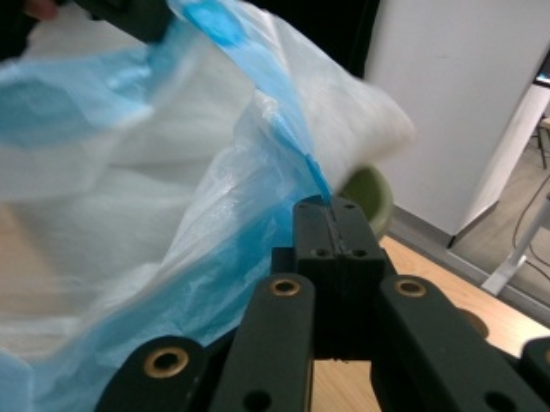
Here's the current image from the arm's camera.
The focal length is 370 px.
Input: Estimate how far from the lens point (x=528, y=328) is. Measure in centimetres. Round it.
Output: about 44cm
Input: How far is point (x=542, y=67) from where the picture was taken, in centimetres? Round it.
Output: about 141cm
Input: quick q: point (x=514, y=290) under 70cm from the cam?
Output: no
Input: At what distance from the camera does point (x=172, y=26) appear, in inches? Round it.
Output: about 7in
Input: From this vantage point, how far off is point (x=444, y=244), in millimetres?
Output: about 1767mm
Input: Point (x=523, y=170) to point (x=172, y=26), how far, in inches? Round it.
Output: about 143in
